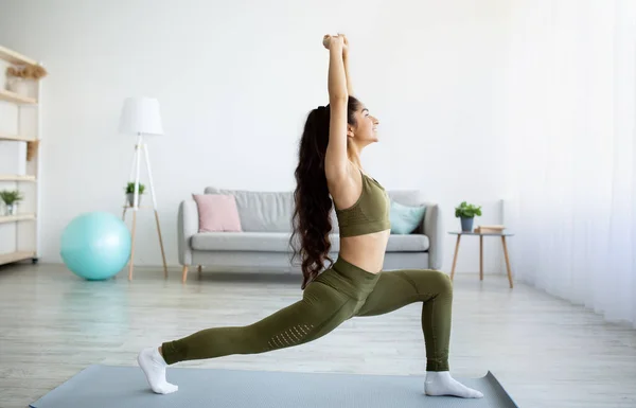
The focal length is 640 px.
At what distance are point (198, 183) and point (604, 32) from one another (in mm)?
3873

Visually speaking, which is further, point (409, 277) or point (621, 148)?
point (621, 148)

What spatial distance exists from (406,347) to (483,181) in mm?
3354

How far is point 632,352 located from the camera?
10.0 feet

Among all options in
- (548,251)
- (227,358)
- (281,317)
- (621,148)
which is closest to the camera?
(281,317)

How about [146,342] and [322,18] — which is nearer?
[146,342]

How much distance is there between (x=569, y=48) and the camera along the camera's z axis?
4602mm

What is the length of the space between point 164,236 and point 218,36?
80.8 inches

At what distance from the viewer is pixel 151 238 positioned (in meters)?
6.36

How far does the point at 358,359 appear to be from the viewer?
287 cm

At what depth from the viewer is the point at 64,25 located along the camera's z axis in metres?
6.44

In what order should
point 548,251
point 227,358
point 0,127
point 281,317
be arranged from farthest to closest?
point 0,127, point 548,251, point 227,358, point 281,317

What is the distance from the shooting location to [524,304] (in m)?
4.43

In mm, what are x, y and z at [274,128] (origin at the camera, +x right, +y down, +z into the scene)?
(-432, -739, 6285)

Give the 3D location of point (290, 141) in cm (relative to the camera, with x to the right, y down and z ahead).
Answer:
(-27, -61, 628)

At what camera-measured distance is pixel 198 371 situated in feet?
8.48

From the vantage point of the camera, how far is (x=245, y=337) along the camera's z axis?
2014 mm

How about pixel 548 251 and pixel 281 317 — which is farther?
pixel 548 251

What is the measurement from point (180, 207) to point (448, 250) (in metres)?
2.59

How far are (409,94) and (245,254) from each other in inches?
90.4

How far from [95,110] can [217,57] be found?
1.33 metres

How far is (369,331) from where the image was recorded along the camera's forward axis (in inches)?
137

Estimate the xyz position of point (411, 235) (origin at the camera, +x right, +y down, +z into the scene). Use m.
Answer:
(0.76, 0.26, 5.16)
